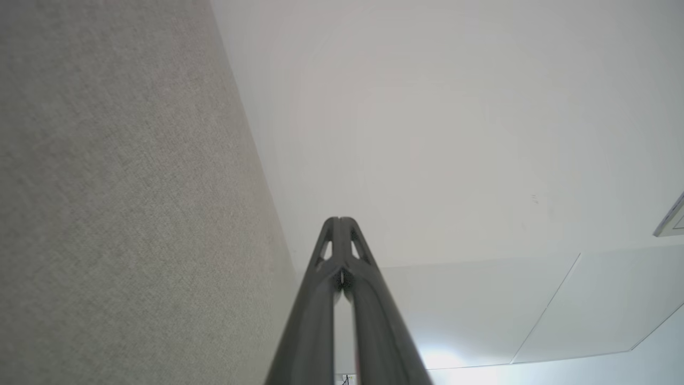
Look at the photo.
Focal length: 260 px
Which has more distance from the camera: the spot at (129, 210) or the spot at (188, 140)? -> Of the spot at (188, 140) and the spot at (129, 210), the more distant from the viewpoint is the spot at (188, 140).
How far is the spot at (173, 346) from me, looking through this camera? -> The scene depth at the spot at (173, 346) is 19.4 cm.
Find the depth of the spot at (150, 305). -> The image puts the spot at (150, 305) at a depth of 17.7 cm.
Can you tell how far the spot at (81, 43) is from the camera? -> The image puts the spot at (81, 43) at a depth of 14.1 cm.
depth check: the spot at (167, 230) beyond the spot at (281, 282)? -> no
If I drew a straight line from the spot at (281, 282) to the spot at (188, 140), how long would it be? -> The estimated distance from the spot at (188, 140) to the spot at (281, 282) is 31.0 cm.
